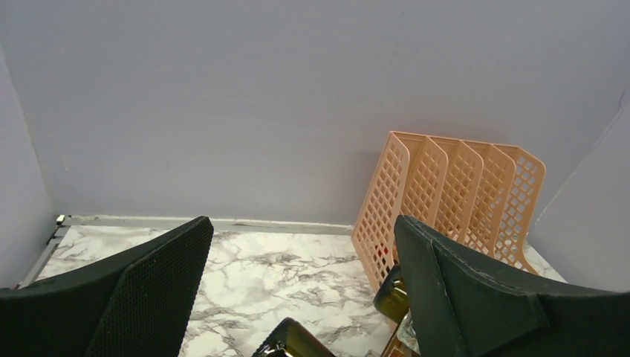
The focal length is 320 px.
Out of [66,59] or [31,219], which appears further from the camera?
[31,219]

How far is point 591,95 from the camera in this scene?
69.4 cm

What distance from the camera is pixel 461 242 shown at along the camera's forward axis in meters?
0.641

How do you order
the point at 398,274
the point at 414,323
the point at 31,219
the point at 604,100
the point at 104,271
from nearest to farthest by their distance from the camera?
the point at 104,271 < the point at 414,323 < the point at 398,274 < the point at 31,219 < the point at 604,100

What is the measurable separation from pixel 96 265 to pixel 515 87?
2.478 feet

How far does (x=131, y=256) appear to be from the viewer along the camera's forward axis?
0.305 ft

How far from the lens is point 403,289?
41.1 centimetres

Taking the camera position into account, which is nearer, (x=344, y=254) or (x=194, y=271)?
(x=194, y=271)

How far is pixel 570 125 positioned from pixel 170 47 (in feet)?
2.786

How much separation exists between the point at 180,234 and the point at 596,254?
0.990 m

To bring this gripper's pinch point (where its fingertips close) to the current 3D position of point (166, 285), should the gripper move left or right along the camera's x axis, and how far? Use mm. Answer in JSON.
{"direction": "left", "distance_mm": 42}

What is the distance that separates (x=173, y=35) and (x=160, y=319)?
49.7 centimetres

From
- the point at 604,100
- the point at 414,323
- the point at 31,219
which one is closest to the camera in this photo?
the point at 414,323

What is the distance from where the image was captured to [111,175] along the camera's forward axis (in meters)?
0.601

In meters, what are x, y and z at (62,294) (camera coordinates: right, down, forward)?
(-0.050, 0.022, 0.063)

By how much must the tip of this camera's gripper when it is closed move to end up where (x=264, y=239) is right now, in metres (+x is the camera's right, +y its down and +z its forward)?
(-0.106, 0.102, 0.534)

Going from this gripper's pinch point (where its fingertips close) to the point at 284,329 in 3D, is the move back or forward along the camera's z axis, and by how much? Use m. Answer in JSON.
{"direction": "forward", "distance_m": 0.090}

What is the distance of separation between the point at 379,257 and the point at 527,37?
0.494 metres

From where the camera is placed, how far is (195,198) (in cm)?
66.4

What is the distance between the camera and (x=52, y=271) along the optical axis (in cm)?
51.7

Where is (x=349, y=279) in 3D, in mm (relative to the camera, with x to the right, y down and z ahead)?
(63, 193, 641)

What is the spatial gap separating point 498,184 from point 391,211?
0.861 feet

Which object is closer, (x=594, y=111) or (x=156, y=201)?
(x=156, y=201)

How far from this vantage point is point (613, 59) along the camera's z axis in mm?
652

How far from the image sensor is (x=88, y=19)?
0.455m

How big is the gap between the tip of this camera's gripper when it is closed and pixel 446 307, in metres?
0.073

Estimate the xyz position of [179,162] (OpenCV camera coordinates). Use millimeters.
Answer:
(-264, -38, 610)
